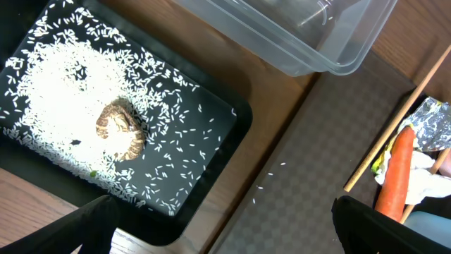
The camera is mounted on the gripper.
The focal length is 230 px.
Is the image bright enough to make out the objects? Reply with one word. Yes
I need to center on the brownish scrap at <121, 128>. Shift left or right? To grasp the brownish scrap at <121, 128>, the jaws have to slide left.
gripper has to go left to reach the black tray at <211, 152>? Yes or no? Yes.
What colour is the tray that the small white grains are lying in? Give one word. Black
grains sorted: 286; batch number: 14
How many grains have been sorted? 286 grains have been sorted.
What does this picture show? A gripper is above a wooden surface holding a dark tray scattered with white rice-like grains and a brown striped piece, with a clear plastic container, a flat dark panel, wooden sticks and an orange carrot-like object nearby.
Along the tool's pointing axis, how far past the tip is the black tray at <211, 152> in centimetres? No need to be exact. Depth-wise, along the approach, the black tray at <211, 152> lies in front of the fingers by 17 cm.
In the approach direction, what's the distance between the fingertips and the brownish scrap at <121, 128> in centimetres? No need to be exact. Ignoring sideways offset, the brownish scrap at <121, 128> is ahead of the fingertips along the tool axis by 15 cm.
